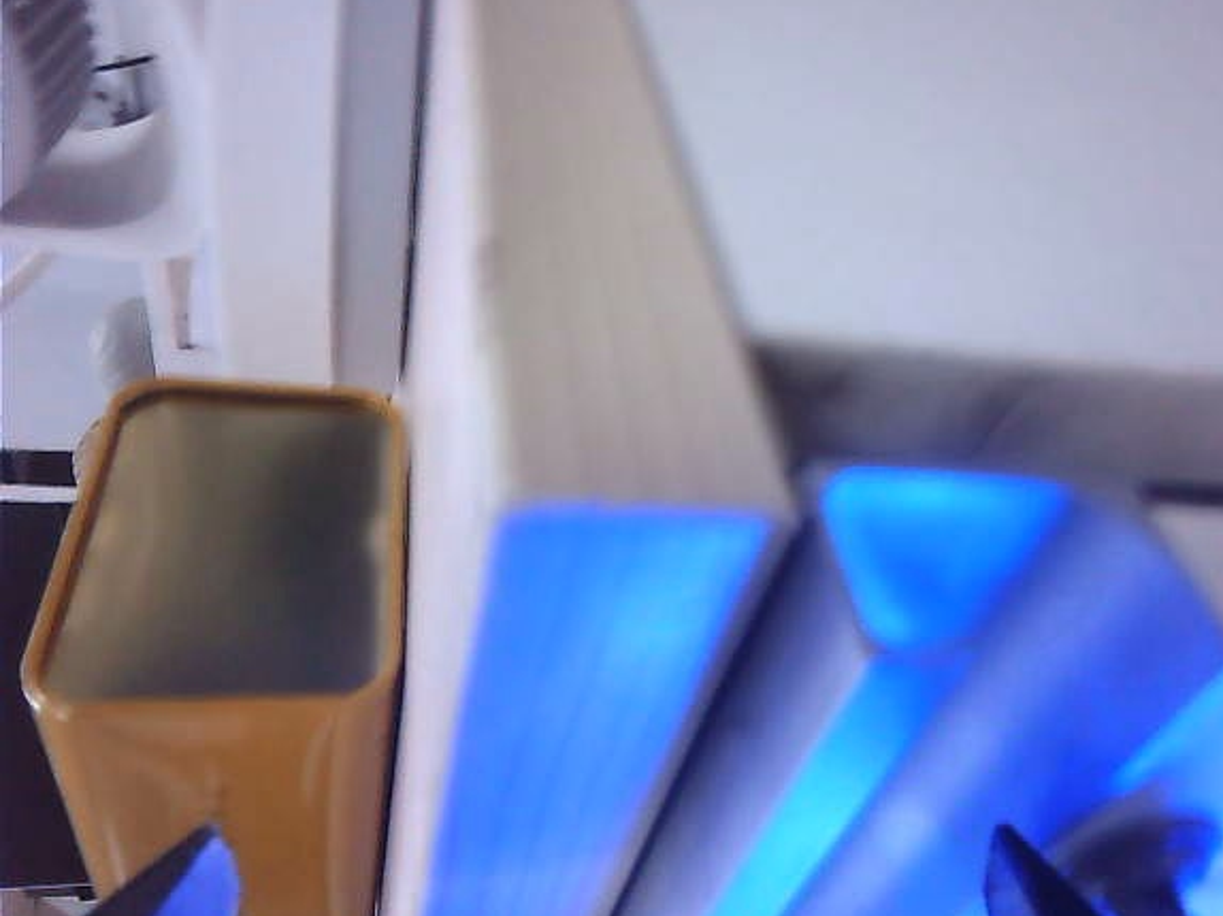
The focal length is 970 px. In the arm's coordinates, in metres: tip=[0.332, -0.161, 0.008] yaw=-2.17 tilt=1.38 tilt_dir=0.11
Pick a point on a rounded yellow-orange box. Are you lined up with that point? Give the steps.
Rounded yellow-orange box: at (224, 661)
Spot straight below the gripper: (1114, 839)
Offset right in the picture ≈ -0.090 m
Offset up in the picture ≈ 0.021 m
Picture right, in the arm's axes = (cos(yaw), sin(yaw)) = (cos(-2.17), sin(-2.17)) = (-0.564, -0.826)
Picture up, in the arm's axes = (-sin(yaw), cos(yaw)) = (0.826, -0.564)
Move = offset right × picture right + offset up × picture up = -0.090 × (-0.564, -0.826) + 0.021 × (0.826, -0.564) = (0.068, 0.062) m
Target = tip + move = (0.332, -0.161) + (0.068, 0.062) = (0.400, -0.099) m
Distance to move = √(0.068² + 0.062²) = 0.092 m
Lined up (within 0.02 m)? 0.092 ≥ 0.02, so no
